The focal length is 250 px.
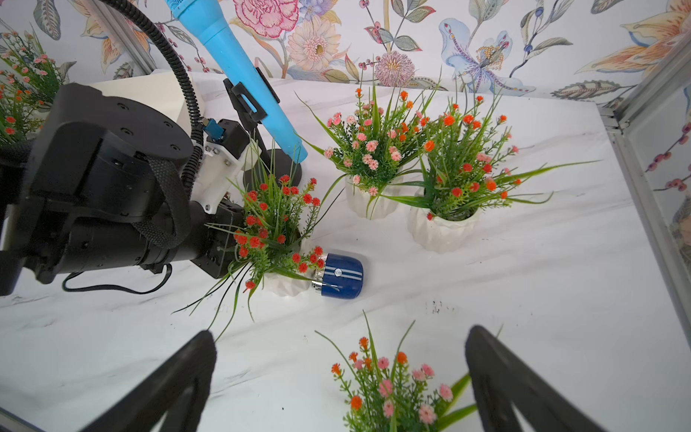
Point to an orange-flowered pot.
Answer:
[443,233]

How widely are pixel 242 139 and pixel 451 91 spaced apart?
492 millimetres

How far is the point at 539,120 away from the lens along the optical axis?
0.500 metres

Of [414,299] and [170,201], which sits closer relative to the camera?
[170,201]

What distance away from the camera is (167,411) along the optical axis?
0.249 feet

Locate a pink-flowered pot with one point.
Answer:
(369, 204)

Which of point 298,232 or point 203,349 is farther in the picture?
point 298,232

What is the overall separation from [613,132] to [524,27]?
0.261 metres

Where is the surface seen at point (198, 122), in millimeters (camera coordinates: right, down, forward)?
(-122, -72, 200)

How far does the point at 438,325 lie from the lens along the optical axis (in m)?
0.341

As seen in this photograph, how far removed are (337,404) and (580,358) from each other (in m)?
0.295

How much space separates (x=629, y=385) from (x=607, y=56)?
1.636 feet

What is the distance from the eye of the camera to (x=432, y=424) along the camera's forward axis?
19.4 cm

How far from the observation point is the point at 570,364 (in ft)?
1.026

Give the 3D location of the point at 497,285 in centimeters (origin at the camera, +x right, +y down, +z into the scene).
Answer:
(21.2, 9.0, 36.0)

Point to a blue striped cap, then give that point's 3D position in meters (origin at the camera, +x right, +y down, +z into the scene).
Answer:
(342, 275), at (-0.006, 0.075, 0.348)

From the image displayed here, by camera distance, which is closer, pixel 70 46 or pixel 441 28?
pixel 441 28

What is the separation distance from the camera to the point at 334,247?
40.3 cm

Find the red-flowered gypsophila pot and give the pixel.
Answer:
(286,283)

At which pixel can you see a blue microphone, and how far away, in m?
[235,69], 0.278 m

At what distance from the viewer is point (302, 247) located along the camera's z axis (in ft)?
1.023

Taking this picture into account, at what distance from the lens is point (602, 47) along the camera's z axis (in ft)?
1.478
